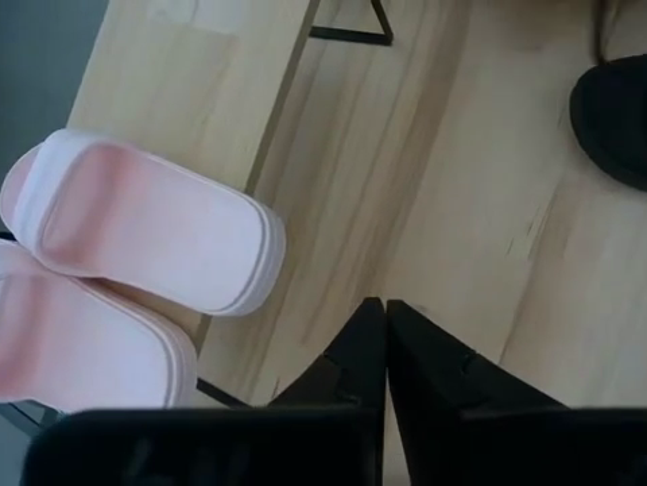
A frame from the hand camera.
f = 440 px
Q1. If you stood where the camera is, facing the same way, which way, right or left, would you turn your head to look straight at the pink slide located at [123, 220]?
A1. left

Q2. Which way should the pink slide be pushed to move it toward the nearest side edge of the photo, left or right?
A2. left

